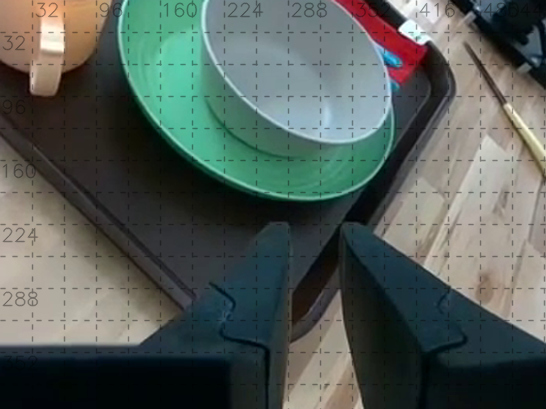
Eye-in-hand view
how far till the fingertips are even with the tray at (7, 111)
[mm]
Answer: 233
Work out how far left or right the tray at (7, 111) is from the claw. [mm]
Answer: left 191
